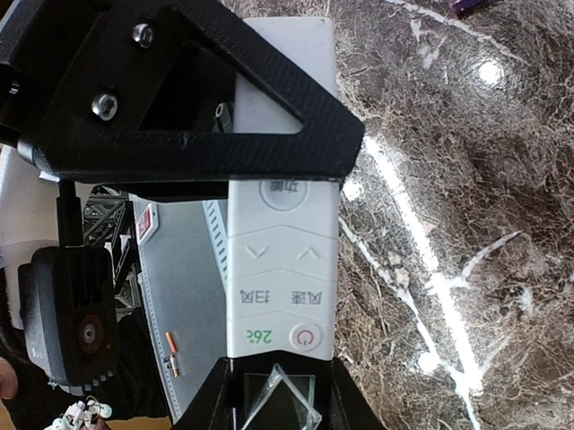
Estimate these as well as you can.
[INFO] estimated depth of the surface at (465, 190): 0.160 m
[INFO] which farther the surface at (163, 313) vs the surface at (30, 339): the surface at (163, 313)
[INFO] distance from camera to the surface at (89, 161): 0.061 m
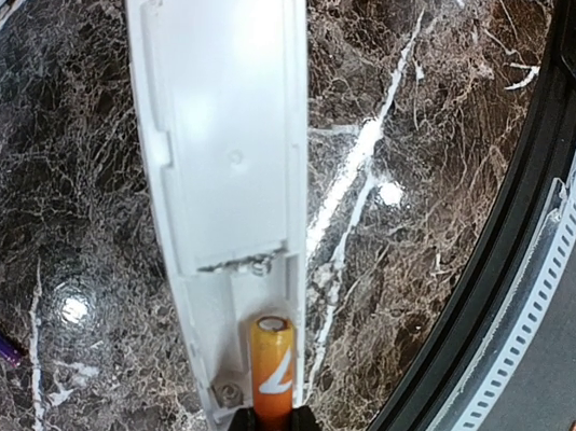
[INFO] estimated depth of the surface at (420, 290): 0.231 m
[INFO] which farther the surface at (427, 225) vs the surface at (12, 245): the surface at (427, 225)
[INFO] distance from camera to the surface at (320, 202): 0.205 m
